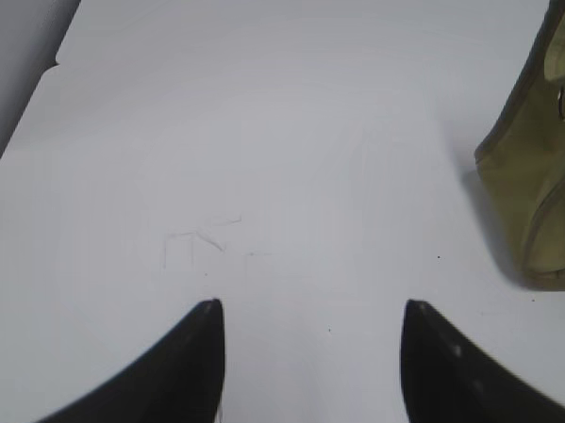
the bag at (552,179) fingertip range (cm): 20.1
